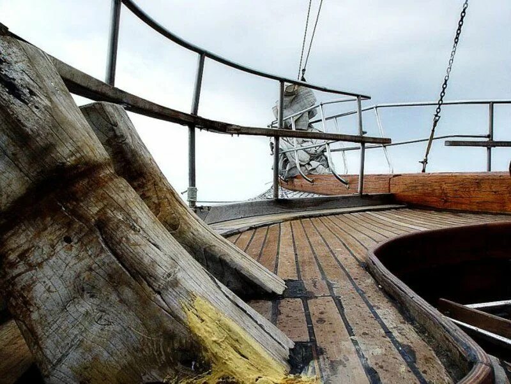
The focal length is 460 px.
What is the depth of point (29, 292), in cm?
82.3
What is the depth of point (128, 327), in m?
0.84
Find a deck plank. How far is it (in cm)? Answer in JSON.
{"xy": [304, 253], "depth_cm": 180.6}
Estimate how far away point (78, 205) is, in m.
0.85
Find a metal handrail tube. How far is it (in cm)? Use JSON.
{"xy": [411, 142], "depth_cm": 431.7}
